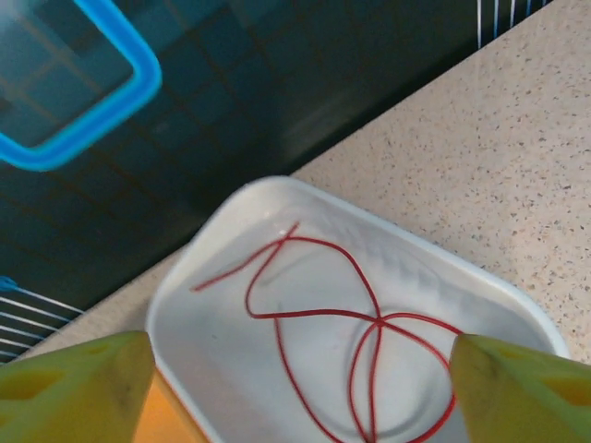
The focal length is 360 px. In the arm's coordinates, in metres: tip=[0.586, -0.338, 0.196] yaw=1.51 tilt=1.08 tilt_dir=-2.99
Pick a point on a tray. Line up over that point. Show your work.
Tray: pixel (232, 197)
Spot straight below the gripper: (398, 410)
Error right in the image ≈ -0.101 m
Error up in the image ≈ 0.149 m
Image right, in the arm's axes = (cos(yaw), sin(yaw)) = (cos(1.51), sin(1.51)) = (0.061, 0.998)
Image up, in the arm's axes = (-sin(yaw), cos(yaw)) = (-0.998, 0.061)
Move = error right · image right + error up · image up = -0.101 · (0.061, 0.998) + 0.149 · (-0.998, 0.061) = (-0.155, -0.092) m
Goal = tip + move = (0.586, -0.338) + (-0.155, -0.092) = (0.431, -0.430) m
Length of the move = √((-0.155)² + (-0.092)²) = 0.180 m
Lined up to begin with (within 0.02 m)? 0.180 ≥ 0.02, so no
